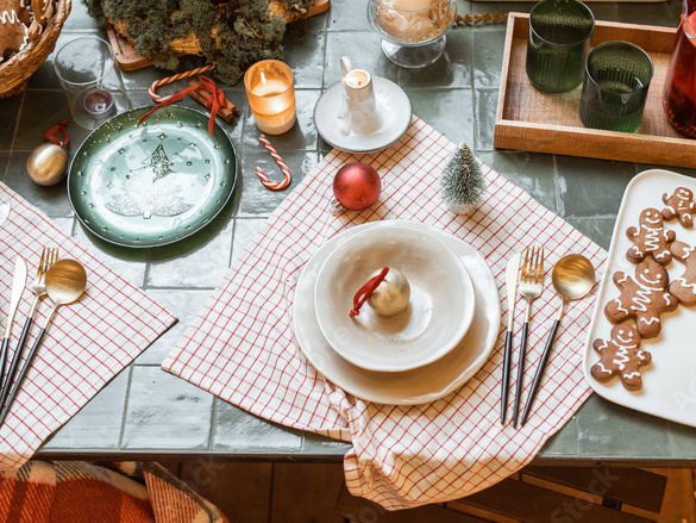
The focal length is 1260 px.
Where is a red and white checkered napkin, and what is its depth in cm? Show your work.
Position in the image: (390, 434)
Opposite edges: (201, 316), (576, 359)
Span in pixels = sqrt((576 - 201)^2 + (359 - 316)^2) = 377 px
Real span: about 47.9 cm
Depth = focal length * real span / span in pixels = 1260 * 47.9 / 377 = 160.1 cm
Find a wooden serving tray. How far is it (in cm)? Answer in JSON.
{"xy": [653, 132], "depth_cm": 174.2}
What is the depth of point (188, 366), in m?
1.607
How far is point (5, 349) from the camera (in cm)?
161.3
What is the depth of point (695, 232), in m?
1.639
